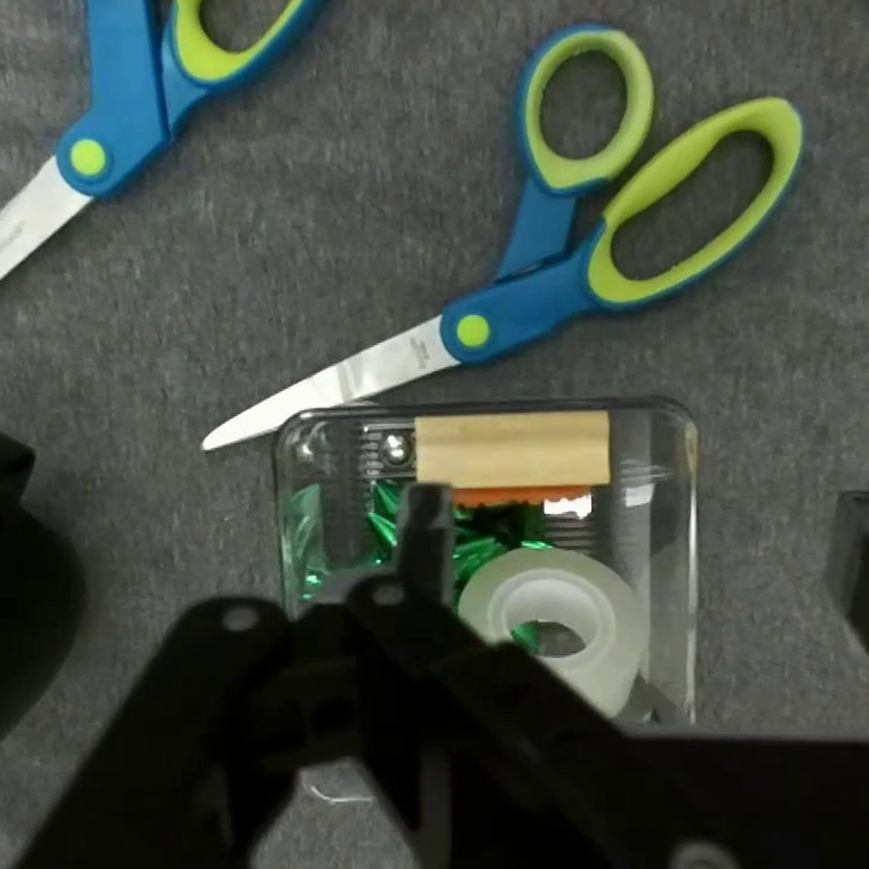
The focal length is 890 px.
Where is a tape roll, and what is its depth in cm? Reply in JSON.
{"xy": [536, 583], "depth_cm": 25.5}
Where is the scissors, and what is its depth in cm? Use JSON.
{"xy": [558, 281], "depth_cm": 26.6}
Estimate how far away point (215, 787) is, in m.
0.086
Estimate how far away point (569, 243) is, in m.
0.269
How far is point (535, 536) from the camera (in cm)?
27.9
